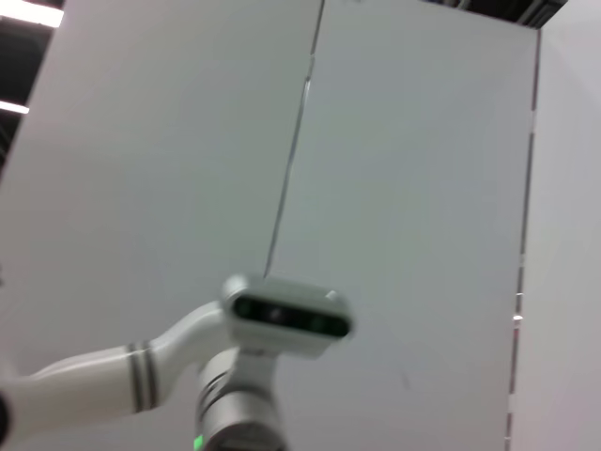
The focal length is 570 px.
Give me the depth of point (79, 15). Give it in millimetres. About 859 mm.
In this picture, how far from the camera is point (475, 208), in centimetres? About 91 cm.
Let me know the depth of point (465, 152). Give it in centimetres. About 93 cm.
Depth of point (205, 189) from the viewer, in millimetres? About 841 mm.
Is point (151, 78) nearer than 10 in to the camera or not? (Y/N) N.
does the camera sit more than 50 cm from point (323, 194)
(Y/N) Y.
